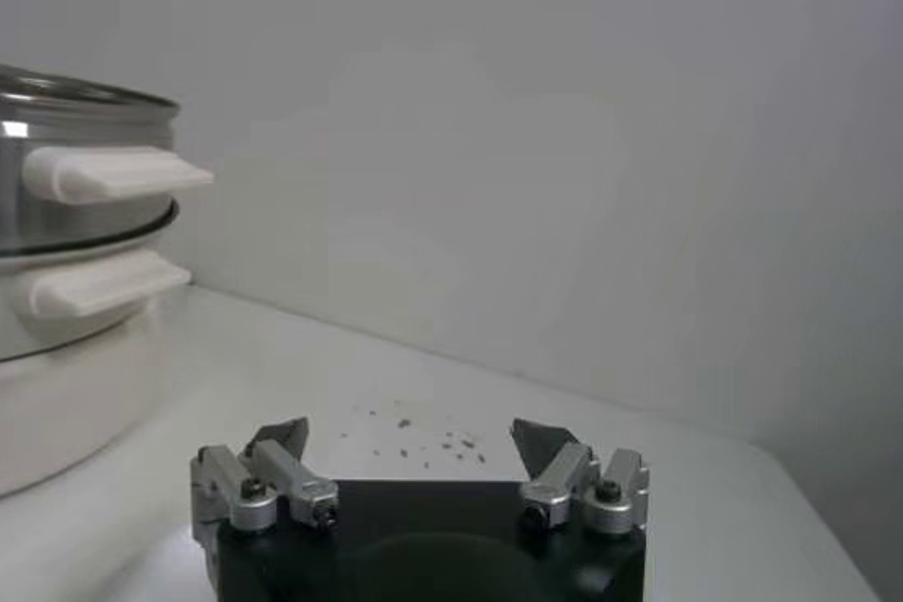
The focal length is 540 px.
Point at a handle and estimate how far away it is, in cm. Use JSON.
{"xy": [74, 175], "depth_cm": 24.1}
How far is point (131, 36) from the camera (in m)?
0.595
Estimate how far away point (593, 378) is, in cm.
55.3
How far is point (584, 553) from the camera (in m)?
0.135
